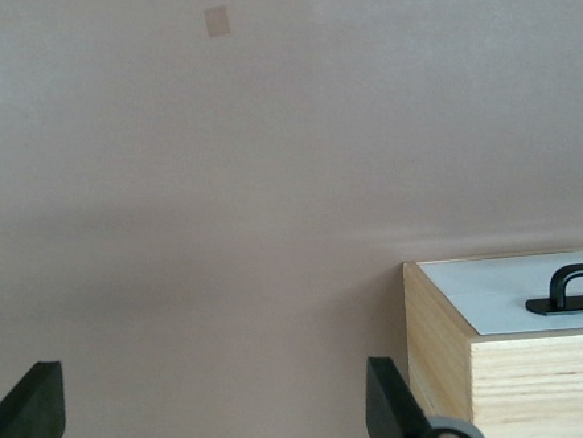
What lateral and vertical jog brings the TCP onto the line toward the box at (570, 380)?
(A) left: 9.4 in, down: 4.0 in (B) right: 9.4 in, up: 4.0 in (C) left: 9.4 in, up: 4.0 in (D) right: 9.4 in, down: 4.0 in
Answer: D
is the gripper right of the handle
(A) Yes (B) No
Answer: B
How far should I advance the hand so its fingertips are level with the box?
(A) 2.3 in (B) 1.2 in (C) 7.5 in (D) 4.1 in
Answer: C
